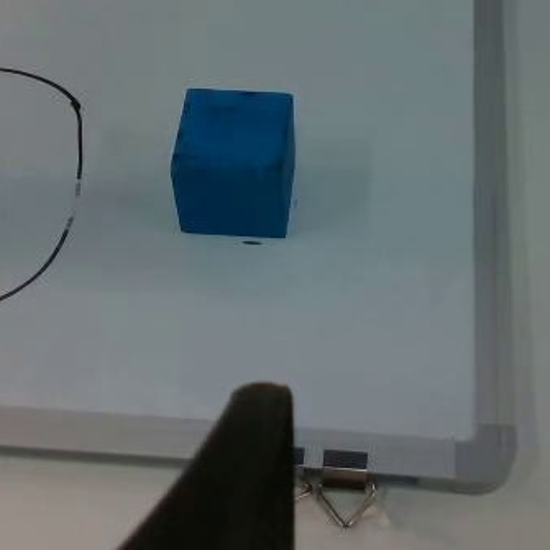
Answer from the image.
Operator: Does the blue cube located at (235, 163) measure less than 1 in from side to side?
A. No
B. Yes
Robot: A
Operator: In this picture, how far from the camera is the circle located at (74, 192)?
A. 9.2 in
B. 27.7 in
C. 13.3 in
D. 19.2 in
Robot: D
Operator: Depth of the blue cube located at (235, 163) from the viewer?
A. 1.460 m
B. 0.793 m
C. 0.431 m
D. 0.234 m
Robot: C
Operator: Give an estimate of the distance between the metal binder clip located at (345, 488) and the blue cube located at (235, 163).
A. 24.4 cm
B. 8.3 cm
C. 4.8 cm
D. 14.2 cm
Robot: D
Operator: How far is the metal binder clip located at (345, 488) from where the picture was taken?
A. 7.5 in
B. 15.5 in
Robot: B
